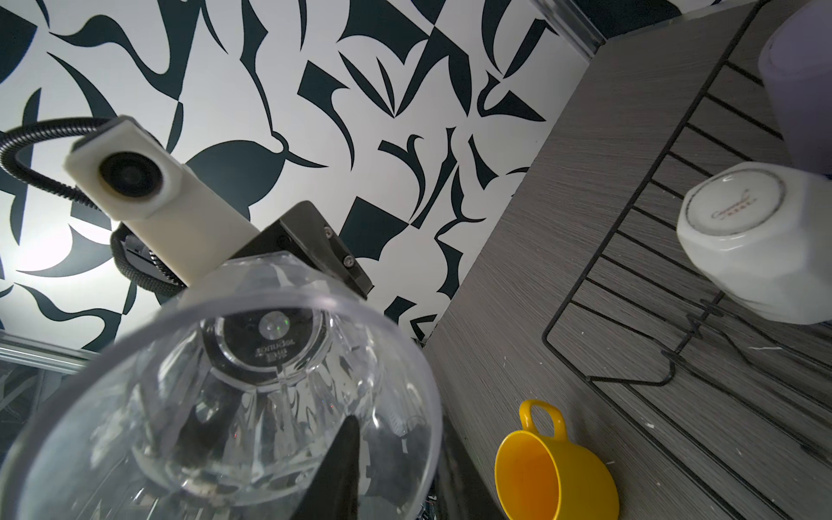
Tell me how far the end effector's fingertips are from the white faceted mug near (741, 235). Write numbers in words.
=> twenty-three centimetres
Please find the distance between the yellow mug near (561, 482) and the gripper's fingertips. Write numbers in words.
=> twenty-five centimetres
